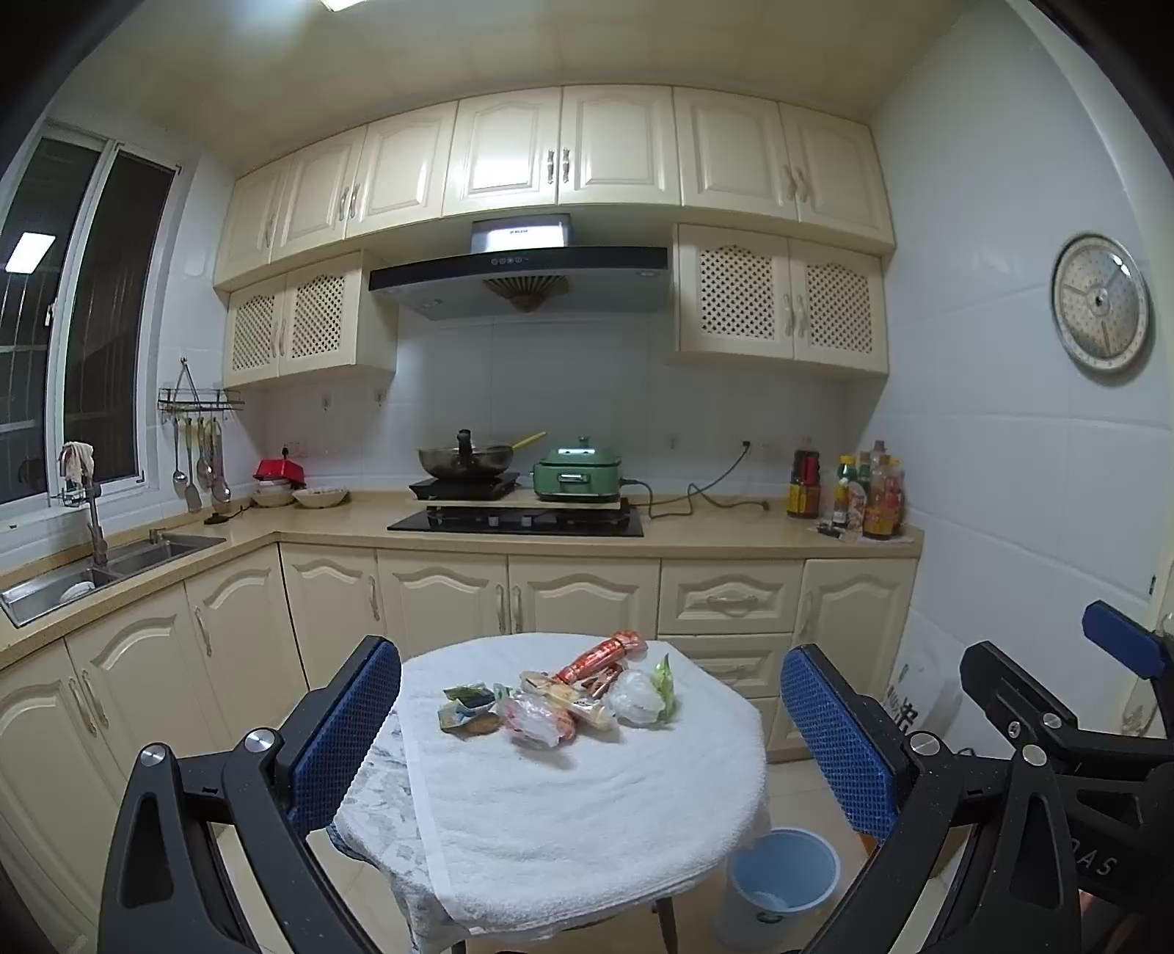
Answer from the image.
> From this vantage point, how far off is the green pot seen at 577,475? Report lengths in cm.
around 127.0 cm
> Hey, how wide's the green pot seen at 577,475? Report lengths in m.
around 0.152 m
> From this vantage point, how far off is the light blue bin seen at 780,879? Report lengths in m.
around 0.808 m
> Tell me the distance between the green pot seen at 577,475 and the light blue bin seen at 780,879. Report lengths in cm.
around 121.1 cm
